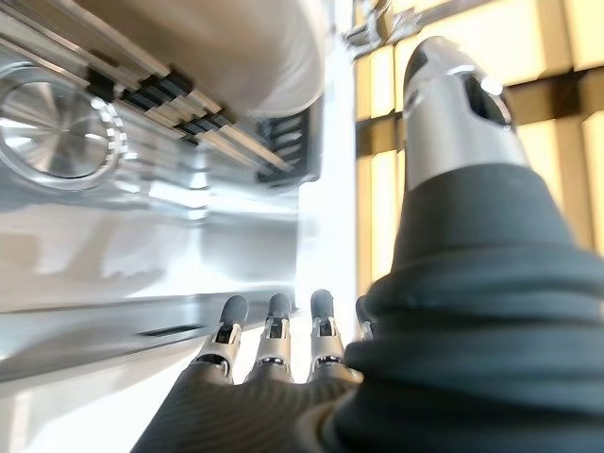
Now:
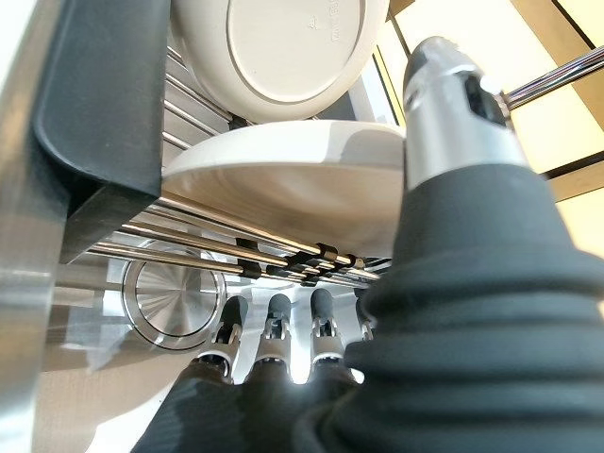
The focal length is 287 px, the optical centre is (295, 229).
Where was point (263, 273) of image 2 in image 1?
[117, 99]
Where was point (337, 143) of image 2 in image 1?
out of view
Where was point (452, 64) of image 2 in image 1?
on the gripper
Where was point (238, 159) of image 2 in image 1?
out of view
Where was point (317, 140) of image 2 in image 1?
out of view
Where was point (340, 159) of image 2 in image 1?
out of view
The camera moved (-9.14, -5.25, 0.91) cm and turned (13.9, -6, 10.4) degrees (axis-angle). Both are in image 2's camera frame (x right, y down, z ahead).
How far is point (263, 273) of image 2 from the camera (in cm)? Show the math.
In image 1: (117, 99)
Lens distortion: small
Without the rotation = (117, 99) rotated by (-13.9, 6, -10.4) degrees = (153, 207)
Parallax in x = 153 - 263 = -110 px
Pixels from centre = 153 - 295 = -142 px
Depth = (focal length * move right - pixels from centre * move ahead) / parallax = (287 * (-9.14) - (-142) * 0.91) / (-110) = (-2623.18 - (-129.22)) / (-110) = -2493.96 / (-110) = 22.7 cm
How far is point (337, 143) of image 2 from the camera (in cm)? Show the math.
In image 1: out of view, so can't triangulate
Depth ≈ 8.4 cm
